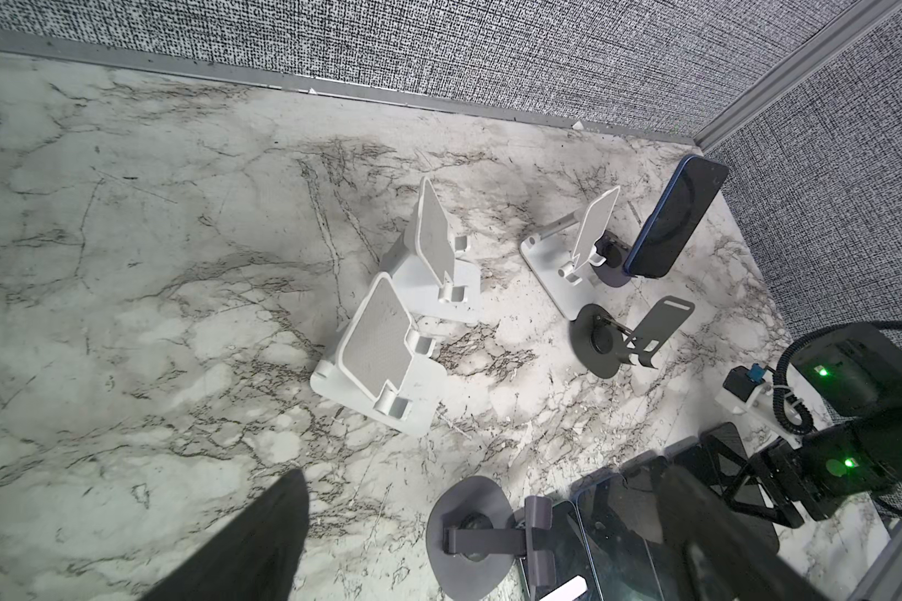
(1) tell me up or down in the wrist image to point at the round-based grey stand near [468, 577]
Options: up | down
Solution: down
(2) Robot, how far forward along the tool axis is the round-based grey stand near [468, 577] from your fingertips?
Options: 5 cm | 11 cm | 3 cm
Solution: 11 cm
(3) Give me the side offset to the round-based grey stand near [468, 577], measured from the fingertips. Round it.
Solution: left: 1 cm
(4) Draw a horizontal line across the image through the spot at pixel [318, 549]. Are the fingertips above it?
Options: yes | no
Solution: yes
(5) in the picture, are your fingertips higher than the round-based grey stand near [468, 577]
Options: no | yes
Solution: yes
